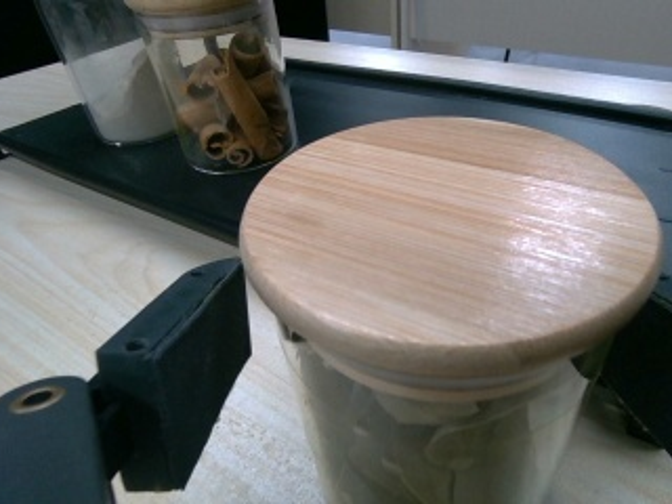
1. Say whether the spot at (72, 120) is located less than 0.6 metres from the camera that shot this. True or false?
True
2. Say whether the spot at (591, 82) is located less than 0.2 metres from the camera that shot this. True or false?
False
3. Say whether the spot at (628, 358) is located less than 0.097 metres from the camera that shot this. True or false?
True
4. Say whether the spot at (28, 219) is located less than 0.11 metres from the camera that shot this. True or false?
False
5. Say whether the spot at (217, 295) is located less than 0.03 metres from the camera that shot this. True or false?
False
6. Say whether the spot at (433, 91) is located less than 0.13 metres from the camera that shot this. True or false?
False
